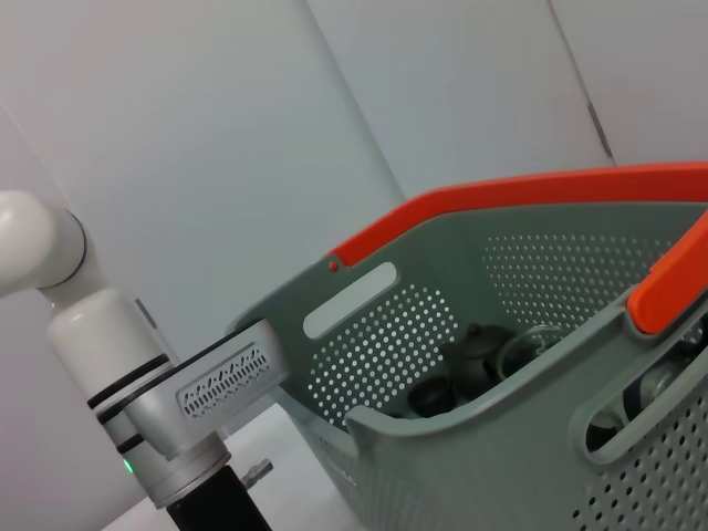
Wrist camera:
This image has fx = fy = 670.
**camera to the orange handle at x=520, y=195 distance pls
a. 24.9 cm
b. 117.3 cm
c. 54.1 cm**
c. 54.1 cm

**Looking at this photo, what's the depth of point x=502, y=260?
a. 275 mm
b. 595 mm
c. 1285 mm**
b. 595 mm

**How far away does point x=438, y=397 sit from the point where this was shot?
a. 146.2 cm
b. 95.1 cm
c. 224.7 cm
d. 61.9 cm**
d. 61.9 cm

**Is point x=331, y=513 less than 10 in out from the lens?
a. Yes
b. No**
b. No

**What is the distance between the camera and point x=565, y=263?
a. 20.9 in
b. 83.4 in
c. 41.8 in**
a. 20.9 in

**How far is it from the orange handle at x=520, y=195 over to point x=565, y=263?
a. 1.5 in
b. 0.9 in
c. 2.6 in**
c. 2.6 in

